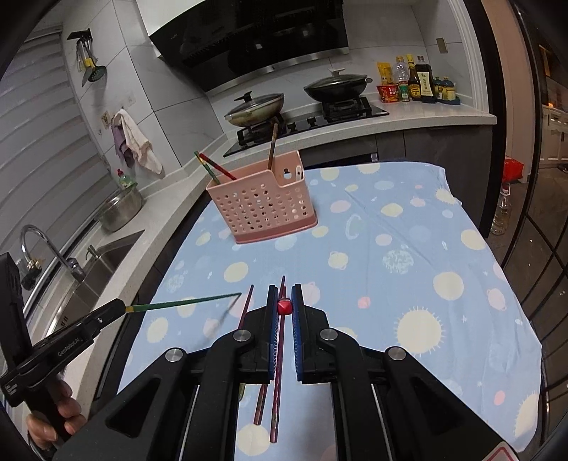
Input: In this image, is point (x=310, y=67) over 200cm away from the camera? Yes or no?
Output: No
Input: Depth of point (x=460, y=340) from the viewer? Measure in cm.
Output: 18.4cm
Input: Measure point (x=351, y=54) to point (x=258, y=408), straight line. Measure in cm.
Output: 150.7cm
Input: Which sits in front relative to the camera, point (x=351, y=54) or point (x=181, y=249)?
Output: Point (x=181, y=249)
